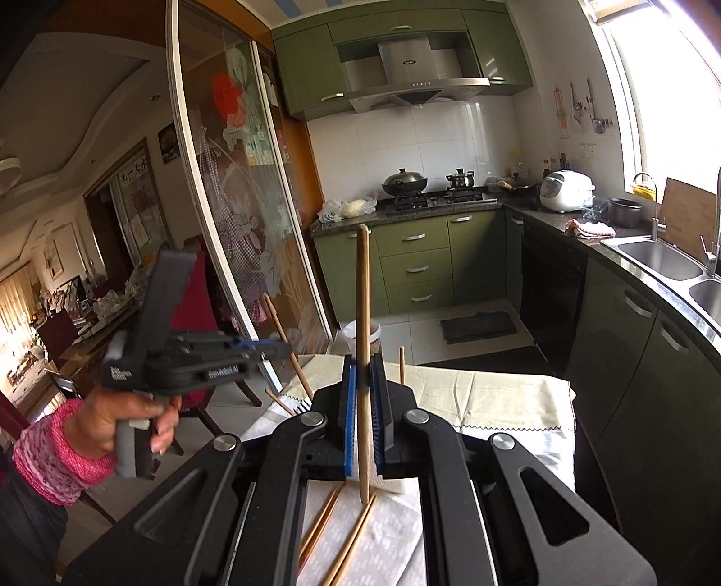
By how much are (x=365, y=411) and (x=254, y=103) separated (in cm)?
158.7

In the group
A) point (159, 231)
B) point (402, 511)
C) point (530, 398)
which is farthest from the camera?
point (159, 231)

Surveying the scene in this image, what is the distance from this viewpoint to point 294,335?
1386 mm

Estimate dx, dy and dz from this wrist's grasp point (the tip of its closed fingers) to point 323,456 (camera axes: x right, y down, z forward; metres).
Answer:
(-0.011, 0.011, -0.057)

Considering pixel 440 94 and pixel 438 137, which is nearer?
pixel 440 94

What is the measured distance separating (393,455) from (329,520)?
37.1cm

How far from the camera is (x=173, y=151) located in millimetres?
2023

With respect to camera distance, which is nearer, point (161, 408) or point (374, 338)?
point (161, 408)

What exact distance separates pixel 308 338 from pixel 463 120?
1.980m

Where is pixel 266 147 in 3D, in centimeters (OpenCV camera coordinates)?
(-49.2, -81.5, 129.4)

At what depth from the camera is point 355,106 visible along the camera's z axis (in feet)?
5.258

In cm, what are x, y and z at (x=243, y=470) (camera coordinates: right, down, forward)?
(-3.5, 5.2, 6.7)

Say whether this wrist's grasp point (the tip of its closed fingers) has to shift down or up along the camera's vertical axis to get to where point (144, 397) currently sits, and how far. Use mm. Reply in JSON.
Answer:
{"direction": "down", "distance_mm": 39}

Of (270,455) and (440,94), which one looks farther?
(440,94)

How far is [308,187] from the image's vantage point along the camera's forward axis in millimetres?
1915

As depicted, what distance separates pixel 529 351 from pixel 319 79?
2.177 meters

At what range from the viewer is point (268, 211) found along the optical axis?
127.5cm

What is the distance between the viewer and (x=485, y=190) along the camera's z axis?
6.045 ft

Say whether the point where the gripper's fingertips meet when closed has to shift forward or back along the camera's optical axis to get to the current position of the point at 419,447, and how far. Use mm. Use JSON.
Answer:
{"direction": "back", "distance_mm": 53}

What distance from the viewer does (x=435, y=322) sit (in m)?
1.935

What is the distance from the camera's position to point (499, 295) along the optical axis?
1824 mm

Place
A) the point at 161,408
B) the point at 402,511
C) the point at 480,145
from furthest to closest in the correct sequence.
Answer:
the point at 480,145
the point at 402,511
the point at 161,408

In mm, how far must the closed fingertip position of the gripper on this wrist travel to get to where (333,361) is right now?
552

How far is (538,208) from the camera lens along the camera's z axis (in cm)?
125.1

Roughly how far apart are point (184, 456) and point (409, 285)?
1857 millimetres

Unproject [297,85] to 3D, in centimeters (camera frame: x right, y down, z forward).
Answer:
(-40.7, -142.8, 143.5)

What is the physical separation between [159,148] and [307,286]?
231.4cm
